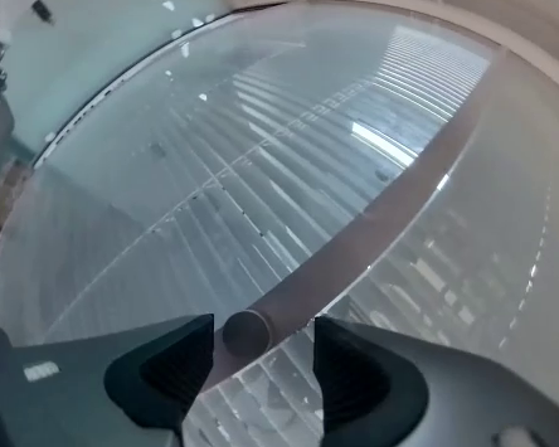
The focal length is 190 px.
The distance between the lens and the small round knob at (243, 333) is 4 inches.
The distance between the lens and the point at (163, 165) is 10 inches.
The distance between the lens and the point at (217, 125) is 10 inches.
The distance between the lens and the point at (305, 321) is 4 inches.
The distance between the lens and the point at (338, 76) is 10 inches.
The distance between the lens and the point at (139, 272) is 7 inches.
